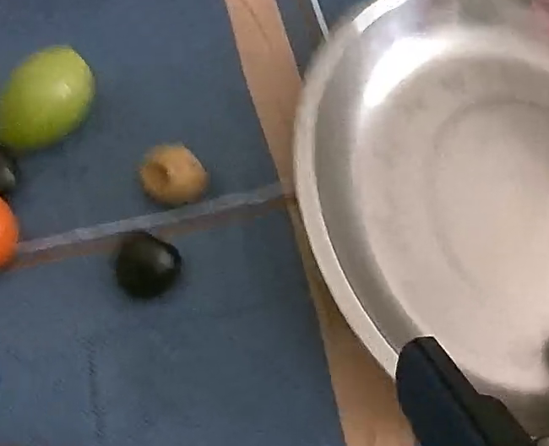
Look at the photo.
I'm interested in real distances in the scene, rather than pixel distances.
**Checking: how far is the spot at (356, 199) from the spot at (446, 3)? Round it. Spell it out.**
Five inches

**More than 4 inches between the camera and the spot at (214, 45)?**
Yes

**depth of the spot at (428, 101)
Round it. Spell it out.**
Ten inches

**distance from camera to the spot at (157, 401)? Round it. Spell it out.**
Eight inches

**How far apart, point to point, are the spot at (214, 45) and the spot at (481, 342)? Round it. Spell it out.**
Seven inches

